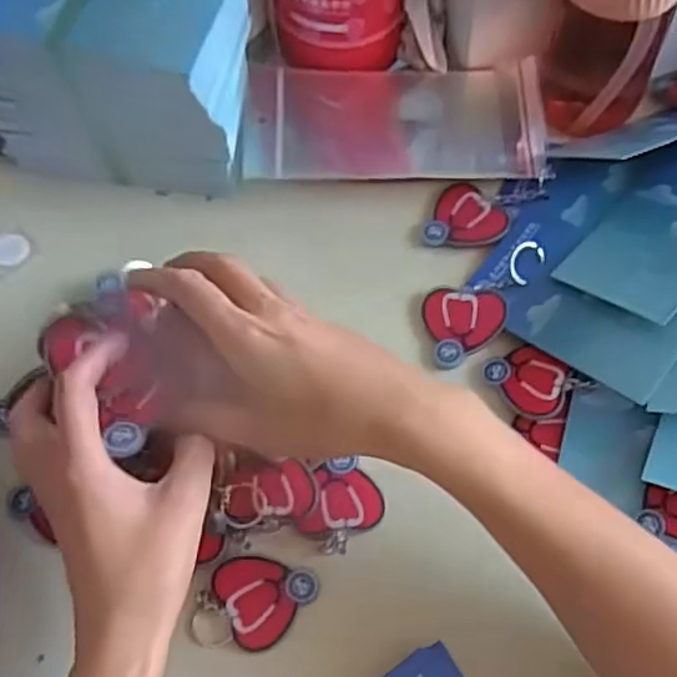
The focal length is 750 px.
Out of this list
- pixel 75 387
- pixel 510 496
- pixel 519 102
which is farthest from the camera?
pixel 519 102

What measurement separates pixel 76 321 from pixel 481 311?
22.8 centimetres

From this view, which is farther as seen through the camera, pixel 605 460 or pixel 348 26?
pixel 348 26

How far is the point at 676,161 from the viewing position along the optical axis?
470 millimetres

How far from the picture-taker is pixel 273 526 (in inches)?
15.87

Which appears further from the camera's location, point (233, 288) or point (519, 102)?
point (519, 102)

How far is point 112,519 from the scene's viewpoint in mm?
325

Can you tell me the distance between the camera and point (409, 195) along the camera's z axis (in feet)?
1.686

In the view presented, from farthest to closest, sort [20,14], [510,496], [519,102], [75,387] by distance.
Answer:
[519,102], [20,14], [75,387], [510,496]

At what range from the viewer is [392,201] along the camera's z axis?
513 millimetres

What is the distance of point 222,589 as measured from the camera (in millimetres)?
390

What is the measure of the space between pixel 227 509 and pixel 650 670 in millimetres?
226

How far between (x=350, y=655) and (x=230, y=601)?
0.230 ft

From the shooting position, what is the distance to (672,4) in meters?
0.453

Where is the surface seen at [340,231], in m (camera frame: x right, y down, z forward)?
(0.005, -0.066, 0.501)

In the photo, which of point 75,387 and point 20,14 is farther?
point 20,14

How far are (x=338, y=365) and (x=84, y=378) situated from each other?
120 mm

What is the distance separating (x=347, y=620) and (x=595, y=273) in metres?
0.246

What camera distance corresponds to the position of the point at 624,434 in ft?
1.324

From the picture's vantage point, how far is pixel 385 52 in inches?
21.86

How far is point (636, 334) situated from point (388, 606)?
0.680 feet

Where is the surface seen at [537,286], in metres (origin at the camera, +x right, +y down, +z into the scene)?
(0.123, -0.030, 0.455)

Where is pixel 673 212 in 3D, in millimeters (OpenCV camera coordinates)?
(203, -74, 447)
